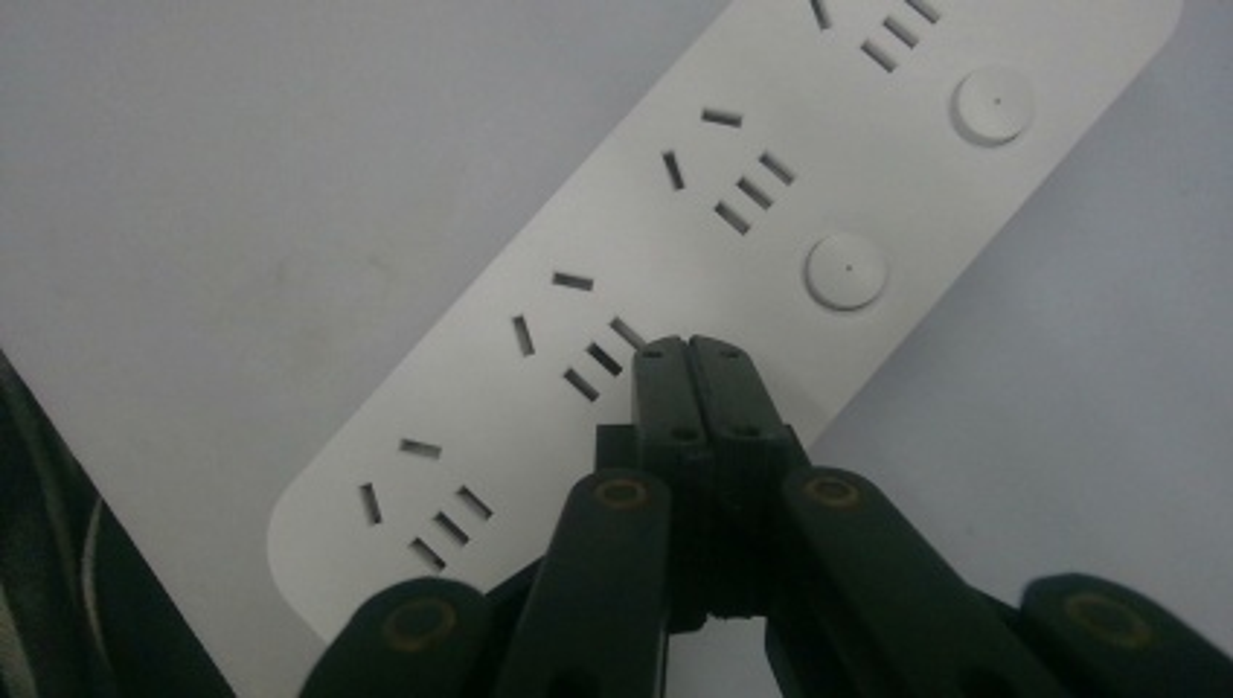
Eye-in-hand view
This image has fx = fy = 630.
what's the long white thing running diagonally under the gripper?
it looks like a white power strip with several sockets.

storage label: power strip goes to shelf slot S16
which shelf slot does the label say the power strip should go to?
slot S16

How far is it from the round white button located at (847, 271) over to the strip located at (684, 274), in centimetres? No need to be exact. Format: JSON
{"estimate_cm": 3}

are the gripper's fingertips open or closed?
closed together

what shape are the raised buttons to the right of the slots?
they're round, like flat discs.

